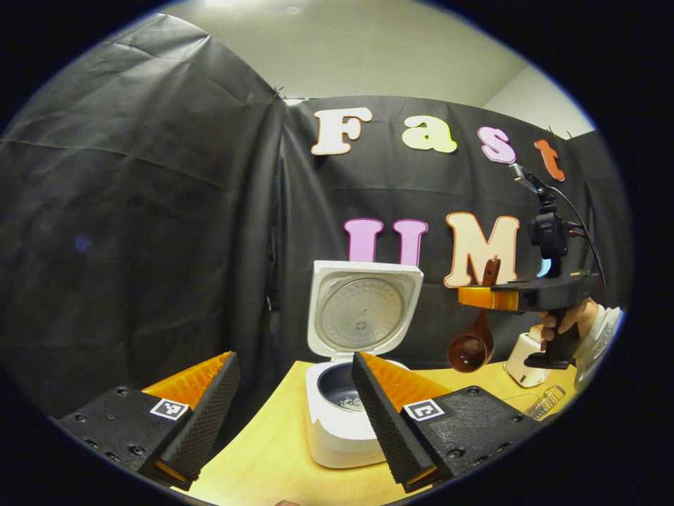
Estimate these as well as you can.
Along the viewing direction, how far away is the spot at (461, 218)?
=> Roughly 78.8 cm
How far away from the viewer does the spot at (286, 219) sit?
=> Roughly 85.2 cm
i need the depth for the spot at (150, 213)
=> Roughly 31.4 cm
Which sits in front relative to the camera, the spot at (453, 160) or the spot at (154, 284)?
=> The spot at (154, 284)
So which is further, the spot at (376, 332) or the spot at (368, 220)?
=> The spot at (368, 220)
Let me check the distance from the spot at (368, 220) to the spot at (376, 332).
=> Roughly 55.4 cm
